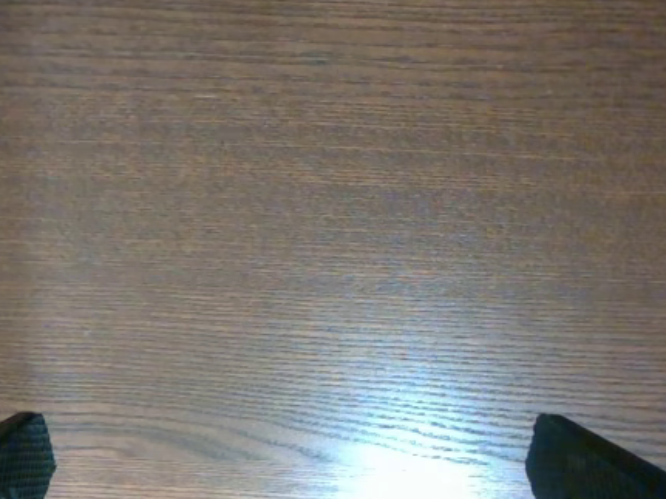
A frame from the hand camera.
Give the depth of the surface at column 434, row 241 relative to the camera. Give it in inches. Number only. 9.0
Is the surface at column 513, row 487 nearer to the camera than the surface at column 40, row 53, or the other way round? surface at column 40, row 53
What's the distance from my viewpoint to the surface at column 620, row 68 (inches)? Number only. 8.7
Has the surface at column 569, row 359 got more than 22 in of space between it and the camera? no
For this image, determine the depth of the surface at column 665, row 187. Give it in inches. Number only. 9.2
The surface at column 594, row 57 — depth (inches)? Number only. 8.7
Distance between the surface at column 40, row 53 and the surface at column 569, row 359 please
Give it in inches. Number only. 10.8
